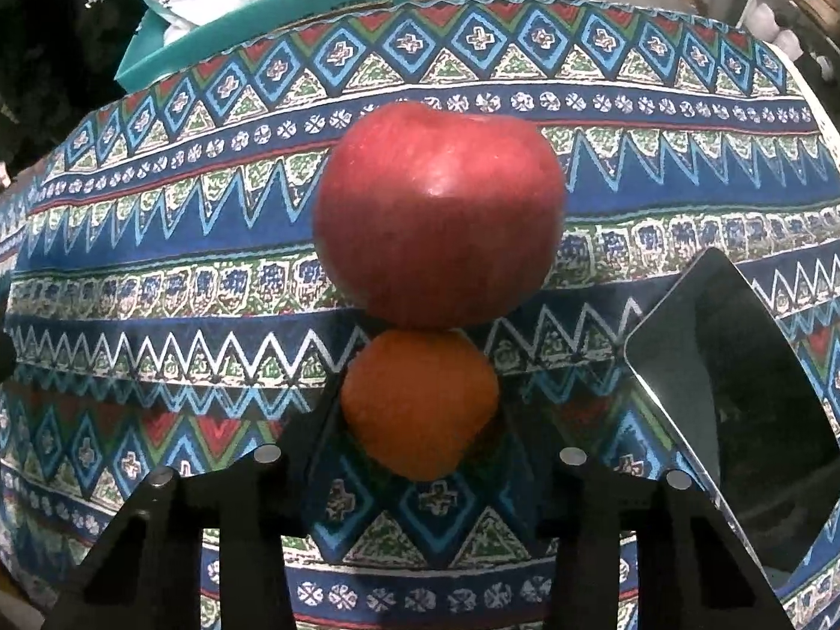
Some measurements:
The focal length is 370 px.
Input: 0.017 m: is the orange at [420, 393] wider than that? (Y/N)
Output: Y
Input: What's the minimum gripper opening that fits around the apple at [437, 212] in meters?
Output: 0.065
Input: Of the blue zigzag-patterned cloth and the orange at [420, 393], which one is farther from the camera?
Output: blue zigzag-patterned cloth
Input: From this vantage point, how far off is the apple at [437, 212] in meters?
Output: 0.080
